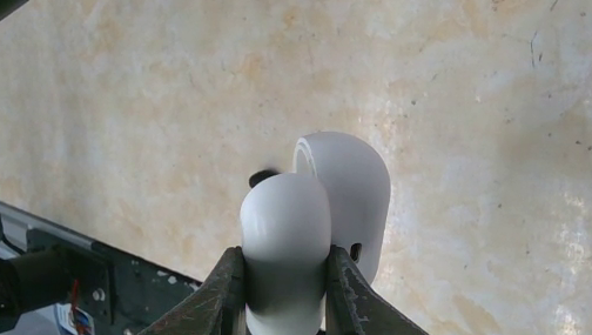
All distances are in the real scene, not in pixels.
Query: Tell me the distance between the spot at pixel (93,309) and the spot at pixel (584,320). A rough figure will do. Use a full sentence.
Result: A straight line from the spot at pixel (93,309) to the spot at pixel (584,320) would be 48cm long.
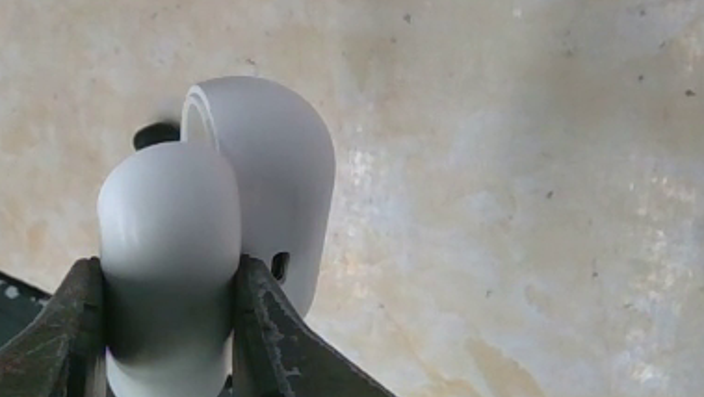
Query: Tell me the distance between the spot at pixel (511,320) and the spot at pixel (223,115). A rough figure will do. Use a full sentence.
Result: A straight line from the spot at pixel (511,320) to the spot at pixel (223,115) would be 17cm long.
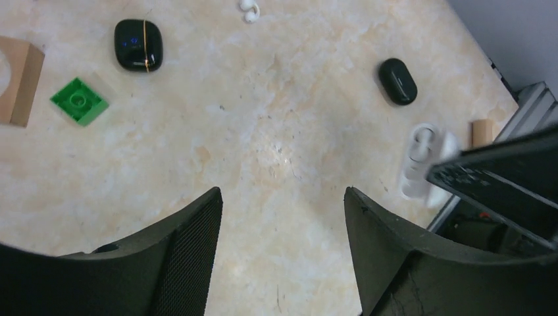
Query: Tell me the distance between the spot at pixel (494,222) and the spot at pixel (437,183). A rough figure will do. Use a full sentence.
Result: A straight line from the spot at pixel (494,222) to the spot at pixel (437,183) would be 21cm long.
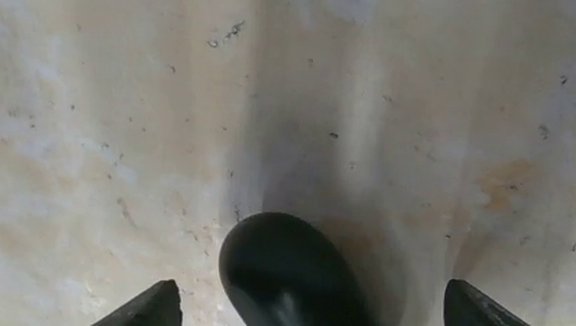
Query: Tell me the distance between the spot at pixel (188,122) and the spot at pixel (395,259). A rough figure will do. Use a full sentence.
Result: A straight line from the spot at pixel (188,122) to the spot at pixel (395,259) would be 7cm long.
